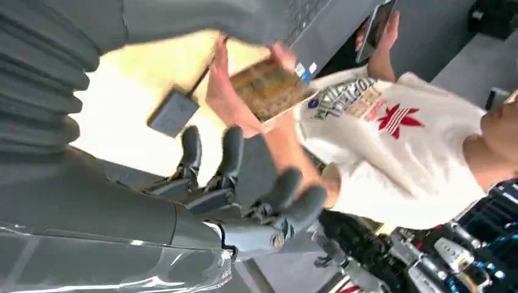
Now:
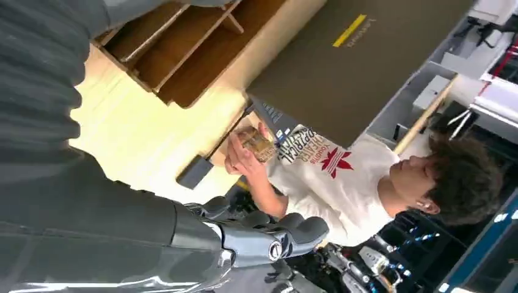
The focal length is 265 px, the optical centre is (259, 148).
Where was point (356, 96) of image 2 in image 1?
out of view
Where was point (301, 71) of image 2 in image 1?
out of view
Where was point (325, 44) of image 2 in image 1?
out of view
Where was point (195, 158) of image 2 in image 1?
[169, 93]
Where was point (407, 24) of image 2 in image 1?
out of view
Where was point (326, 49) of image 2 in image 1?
out of view
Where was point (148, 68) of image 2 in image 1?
out of view
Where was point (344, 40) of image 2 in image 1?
out of view
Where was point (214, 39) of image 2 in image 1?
out of view
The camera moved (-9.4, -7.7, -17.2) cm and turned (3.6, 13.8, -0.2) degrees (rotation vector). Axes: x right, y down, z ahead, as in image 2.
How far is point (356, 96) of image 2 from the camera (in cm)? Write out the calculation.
Match in image 1: out of view, so can't triangulate
Depth by eye ≈ 35.8 cm
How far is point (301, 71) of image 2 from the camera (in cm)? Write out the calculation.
Match in image 1: out of view, so can't triangulate
Depth by eye ≈ 44.3 cm
